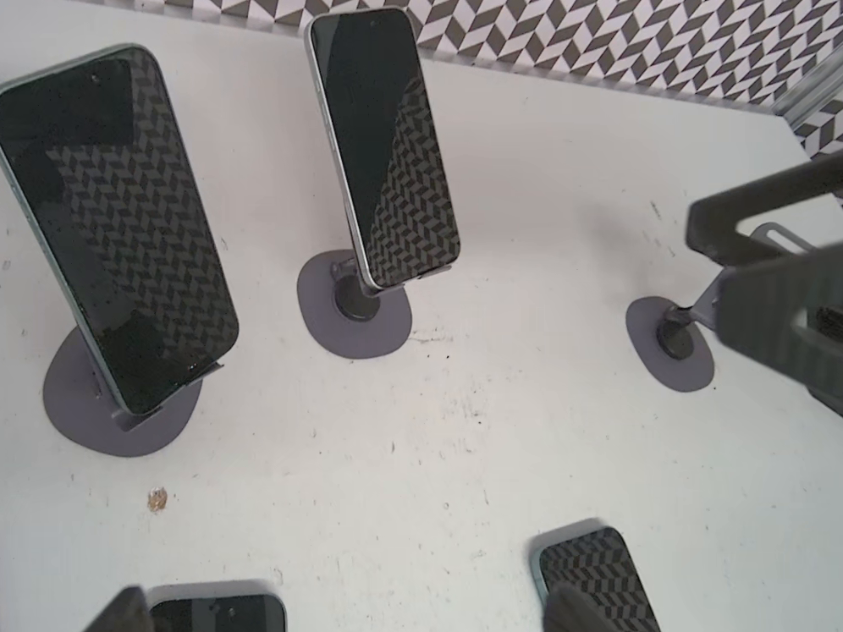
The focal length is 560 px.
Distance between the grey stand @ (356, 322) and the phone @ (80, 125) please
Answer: around 0.229 m
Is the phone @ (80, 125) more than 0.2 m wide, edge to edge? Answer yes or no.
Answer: no
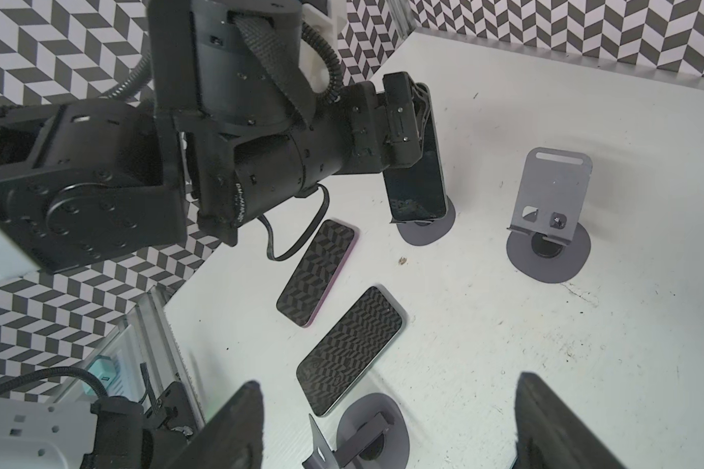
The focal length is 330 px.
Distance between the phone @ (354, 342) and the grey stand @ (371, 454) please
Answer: around 0.109 m
